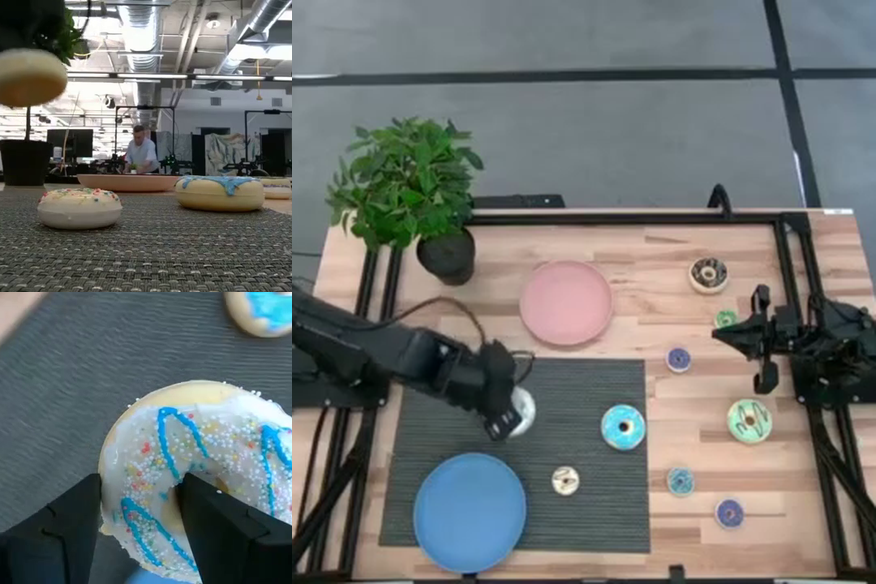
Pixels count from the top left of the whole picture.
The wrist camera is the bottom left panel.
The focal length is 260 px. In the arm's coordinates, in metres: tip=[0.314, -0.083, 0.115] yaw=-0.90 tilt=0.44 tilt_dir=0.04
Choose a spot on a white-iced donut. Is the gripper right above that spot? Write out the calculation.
White-iced donut: pixel (212, 475)
Spot straight below the gripper: (142, 486)
Gap right in the image ≈ 0.019 m
Gap up in the image ≈ 0.006 m
Image right, in the arm's axes = (cos(yaw), sin(yaw)) = (cos(-0.90), sin(-0.90)) = (0.622, -0.783)
Image up, in the arm's axes = (-sin(yaw), cos(yaw)) = (0.783, 0.622)
Move = gap right × image right + gap up × image up = 0.019 × (0.622, -0.783) + 0.006 × (0.783, 0.622) = (0.017, -0.011) m
Target = tip + move = (0.314, -0.083) + (0.017, -0.011) = (0.331, -0.094) m
Length of the move = √(0.017² + (-0.011)²) = 0.02025 m
Lined up (within 0.02 m)? 0.02025 ≥ 0.02, so no
